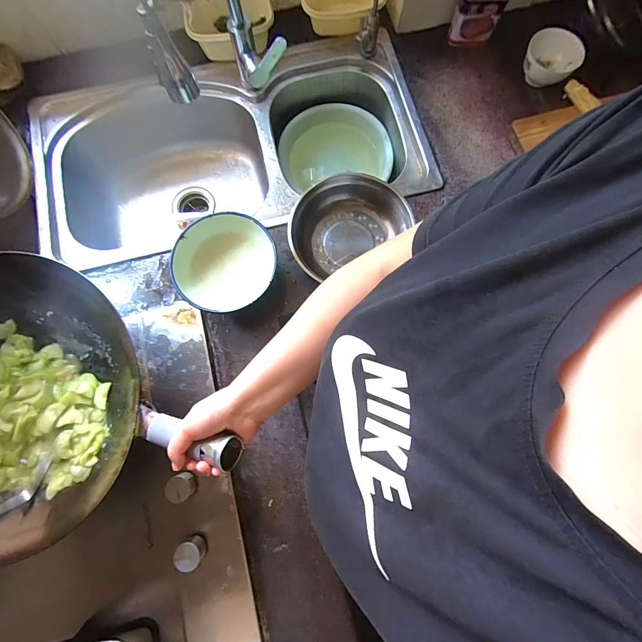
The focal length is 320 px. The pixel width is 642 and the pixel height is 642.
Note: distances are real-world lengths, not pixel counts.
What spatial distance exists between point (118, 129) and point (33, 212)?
0.281 meters

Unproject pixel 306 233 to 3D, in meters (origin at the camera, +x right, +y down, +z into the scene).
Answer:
(-0.028, -0.167, 0.619)

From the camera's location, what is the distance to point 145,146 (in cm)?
81.9

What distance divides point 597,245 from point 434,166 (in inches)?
23.29

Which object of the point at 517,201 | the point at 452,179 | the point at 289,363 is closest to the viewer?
the point at 517,201

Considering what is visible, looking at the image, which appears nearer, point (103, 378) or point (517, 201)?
point (517, 201)

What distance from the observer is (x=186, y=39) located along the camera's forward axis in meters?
0.674

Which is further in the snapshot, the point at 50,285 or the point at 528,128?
the point at 528,128

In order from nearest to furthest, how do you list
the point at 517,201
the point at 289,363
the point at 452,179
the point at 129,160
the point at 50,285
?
the point at 517,201 < the point at 289,363 < the point at 50,285 < the point at 452,179 < the point at 129,160

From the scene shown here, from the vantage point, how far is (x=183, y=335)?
0.586 metres

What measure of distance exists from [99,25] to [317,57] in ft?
1.598

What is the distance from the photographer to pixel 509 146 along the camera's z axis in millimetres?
683

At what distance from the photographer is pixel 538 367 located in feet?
0.503

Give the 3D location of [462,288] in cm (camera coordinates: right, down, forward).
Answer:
(8.4, -1.9, 19.2)

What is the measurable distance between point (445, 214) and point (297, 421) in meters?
0.425

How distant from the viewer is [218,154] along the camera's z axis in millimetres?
854

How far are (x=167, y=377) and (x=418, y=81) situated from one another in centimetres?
81.4

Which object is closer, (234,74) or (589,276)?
(589,276)

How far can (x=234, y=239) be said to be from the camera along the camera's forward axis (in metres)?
0.598

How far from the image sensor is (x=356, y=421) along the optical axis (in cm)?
23.0

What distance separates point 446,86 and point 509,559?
869mm

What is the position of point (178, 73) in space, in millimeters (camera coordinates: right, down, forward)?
(-228, -394, 515)

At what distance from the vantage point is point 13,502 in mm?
332
